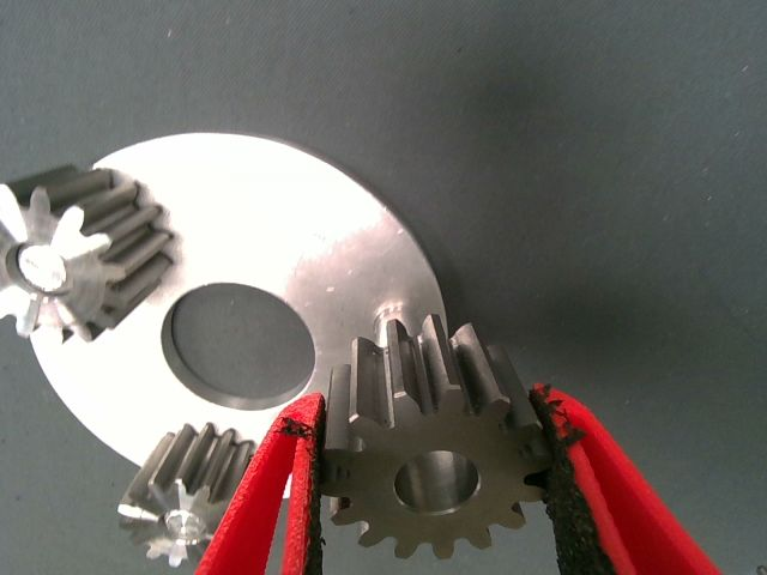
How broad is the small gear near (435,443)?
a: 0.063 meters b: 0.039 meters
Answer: b: 0.039 meters
